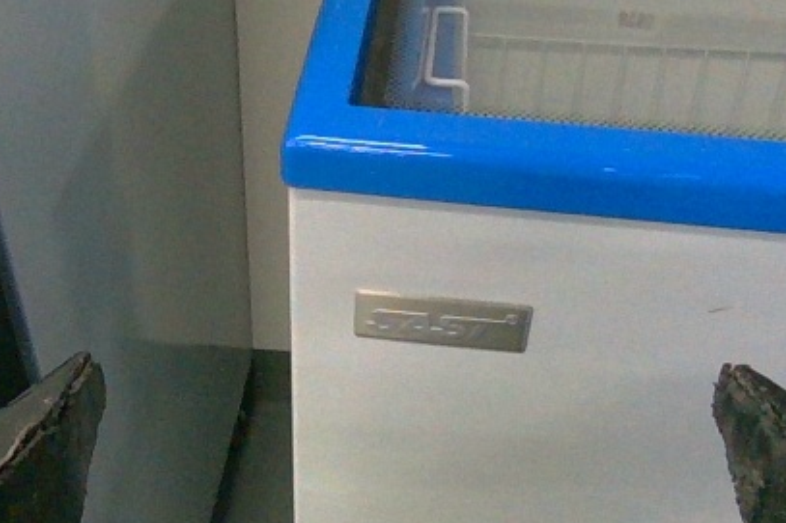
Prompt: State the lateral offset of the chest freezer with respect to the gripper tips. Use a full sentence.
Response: To be in line with the chest freezer, the fingertips should slide 9.5 cm right.

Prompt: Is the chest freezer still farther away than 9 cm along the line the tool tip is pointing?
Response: Yes

